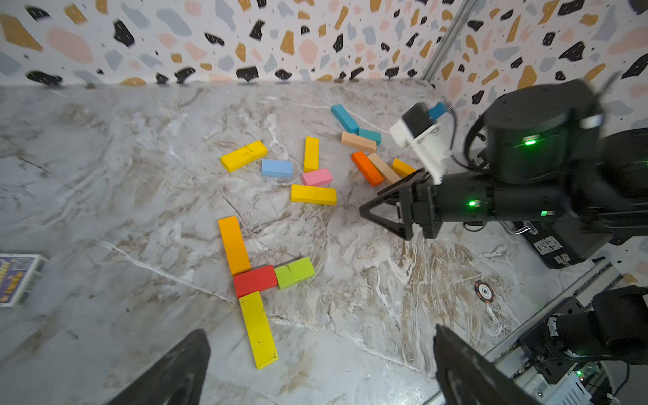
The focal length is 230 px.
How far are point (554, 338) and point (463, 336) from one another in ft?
0.581

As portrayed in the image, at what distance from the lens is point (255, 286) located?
0.335 metres

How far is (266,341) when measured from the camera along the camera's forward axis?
0.305m

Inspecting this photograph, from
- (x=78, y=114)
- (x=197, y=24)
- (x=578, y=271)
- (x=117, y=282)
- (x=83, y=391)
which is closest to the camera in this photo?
(x=83, y=391)

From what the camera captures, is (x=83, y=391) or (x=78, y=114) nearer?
(x=83, y=391)

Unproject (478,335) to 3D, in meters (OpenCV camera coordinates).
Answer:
(0.274, 0.200, 0.391)

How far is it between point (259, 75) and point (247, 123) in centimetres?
17.6

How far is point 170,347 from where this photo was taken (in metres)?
0.290

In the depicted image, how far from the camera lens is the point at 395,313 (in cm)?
37.7

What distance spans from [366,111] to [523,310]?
0.555 meters

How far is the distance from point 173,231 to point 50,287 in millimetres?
148

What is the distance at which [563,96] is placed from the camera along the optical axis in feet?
0.600

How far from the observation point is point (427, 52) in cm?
78.7

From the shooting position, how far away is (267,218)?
0.410m

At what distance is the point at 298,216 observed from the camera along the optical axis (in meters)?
0.425

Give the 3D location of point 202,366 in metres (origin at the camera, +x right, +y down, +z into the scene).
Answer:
(-0.047, 0.058, 0.091)

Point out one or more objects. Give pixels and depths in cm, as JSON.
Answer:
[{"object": "short red block", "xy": [254, 280], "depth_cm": 33.9}, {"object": "long orange bar", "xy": [234, 245], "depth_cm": 35.8}, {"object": "green block", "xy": [295, 272], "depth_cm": 35.8}, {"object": "yellow bar", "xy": [259, 330], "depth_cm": 31.0}]

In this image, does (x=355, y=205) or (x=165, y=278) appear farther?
(x=355, y=205)
